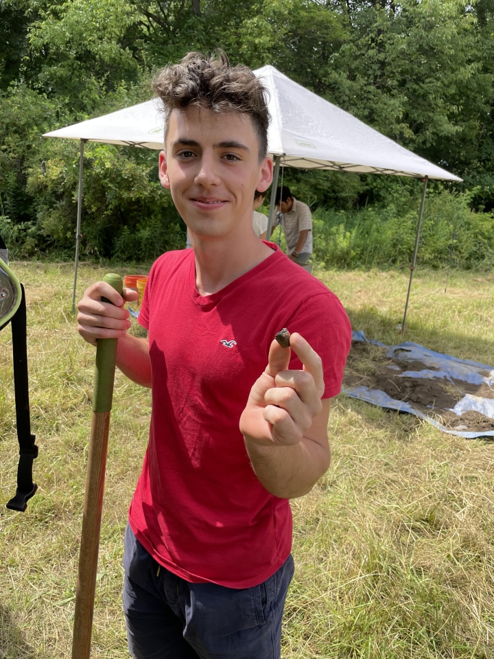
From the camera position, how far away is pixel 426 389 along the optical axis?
5.45 metres

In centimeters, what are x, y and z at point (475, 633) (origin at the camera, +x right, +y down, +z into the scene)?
(107, 143, 253)

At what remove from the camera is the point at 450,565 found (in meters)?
2.91

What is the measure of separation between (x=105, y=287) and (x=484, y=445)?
13.2 feet

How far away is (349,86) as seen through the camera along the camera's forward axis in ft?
54.2

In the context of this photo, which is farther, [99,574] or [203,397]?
[99,574]

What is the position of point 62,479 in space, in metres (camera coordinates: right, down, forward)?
(-1.22, 0.99, 3.57)

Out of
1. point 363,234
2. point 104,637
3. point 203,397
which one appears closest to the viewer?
point 203,397

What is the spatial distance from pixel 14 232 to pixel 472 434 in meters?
9.44

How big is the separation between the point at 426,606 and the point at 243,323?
2128 millimetres

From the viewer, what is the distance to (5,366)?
4.88 m

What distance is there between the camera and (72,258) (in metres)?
11.0

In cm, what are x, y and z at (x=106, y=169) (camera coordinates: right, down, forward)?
(-262, -298, 1004)

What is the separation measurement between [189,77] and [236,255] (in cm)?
42

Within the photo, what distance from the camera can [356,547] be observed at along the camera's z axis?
2963 millimetres

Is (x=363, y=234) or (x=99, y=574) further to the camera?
(x=363, y=234)

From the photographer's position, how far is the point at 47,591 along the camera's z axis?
276 centimetres

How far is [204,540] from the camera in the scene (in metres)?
1.27

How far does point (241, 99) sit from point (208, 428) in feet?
2.52

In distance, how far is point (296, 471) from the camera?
107 cm

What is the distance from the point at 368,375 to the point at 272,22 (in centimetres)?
1371

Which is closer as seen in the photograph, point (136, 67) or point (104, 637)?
point (104, 637)

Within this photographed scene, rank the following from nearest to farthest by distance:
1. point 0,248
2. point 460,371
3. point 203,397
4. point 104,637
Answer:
point 0,248 → point 203,397 → point 104,637 → point 460,371
